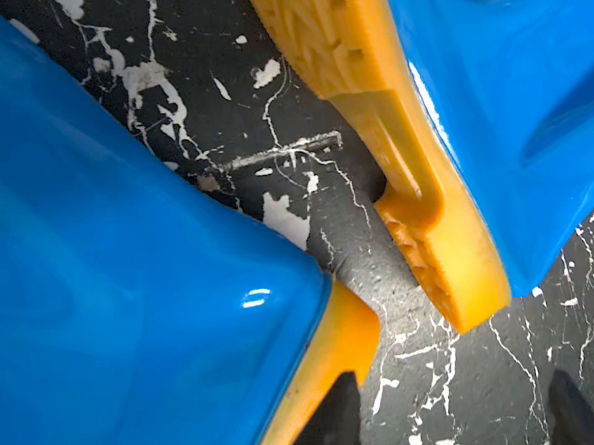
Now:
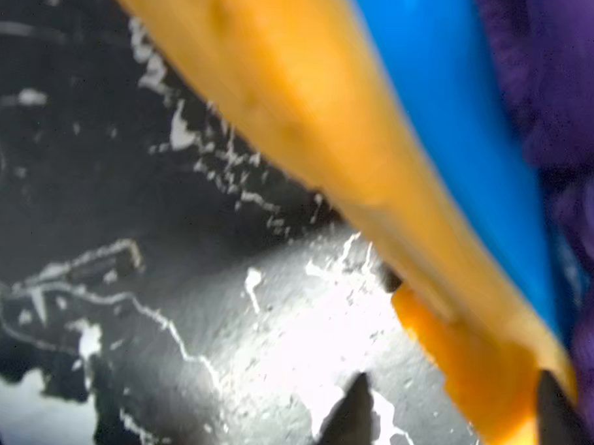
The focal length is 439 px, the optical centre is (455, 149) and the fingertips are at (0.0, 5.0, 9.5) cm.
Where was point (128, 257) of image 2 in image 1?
[336, 140]
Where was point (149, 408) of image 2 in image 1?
[333, 230]
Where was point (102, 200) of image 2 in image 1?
[328, 108]
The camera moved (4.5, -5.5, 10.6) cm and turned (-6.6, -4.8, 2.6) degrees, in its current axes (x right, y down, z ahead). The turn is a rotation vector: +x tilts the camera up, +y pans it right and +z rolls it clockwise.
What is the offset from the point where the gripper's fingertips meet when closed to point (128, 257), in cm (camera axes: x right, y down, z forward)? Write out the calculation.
Match in image 1: (336, 140)
Lens distortion: small
Corrected for the turn = (336, 140) rotated by (6.6, 4.8, -2.6) degrees = (372, 94)
Disparity in x = 372 - 128 = 244 px
Pixels from centre = 372 - 455 = -83 px
Depth = (focal length * move right - pixels from centre * move ahead) / disparity = (439 * 4.5 - (-83) * 10.6) / 244 = (1975.5 - (-879.8)) / 244 = 2855.3 / 244 = 11.7 cm
Right of the camera ~ -8.7 cm
Down from the camera ~ 2.7 cm
Offset = (right, down, depth) - fingertips = (-8.7, 2.7, 11.7) - (0.0, 5.0, 9.5) = (-8.7, -2.3, 2.2) cm
If I closed now, would that point be between the fingertips? no
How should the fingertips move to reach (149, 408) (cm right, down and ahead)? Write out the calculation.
Match in image 1: (333, 230)
Lens distortion: small
Corrected for the turn = (333, 230) rotated by (6.6, 4.8, -2.6) degrees = (376, 182)
Disparity in x = 376 - 149 = 227 px
Pixels from centre = 376 - 455 = -79 px
Depth = (focal length * move right - pixels from centre * move ahead) / disparity = (439 * 4.5 - (-79) * 10.6) / 227 = (1975.5 - (-837.4)) / 227 = 2812.9 / 227 = 12.4 cm
Right of the camera ~ -8.7 cm
Down from the camera ~ 6.9 cm
Offset = (right, down, depth) - fingertips = (-8.7, 6.9, 12.4) - (0.0, 5.0, 9.5) = (-8.7, 1.9, 2.9) cm
If I closed now, would that point be between the fingertips? no
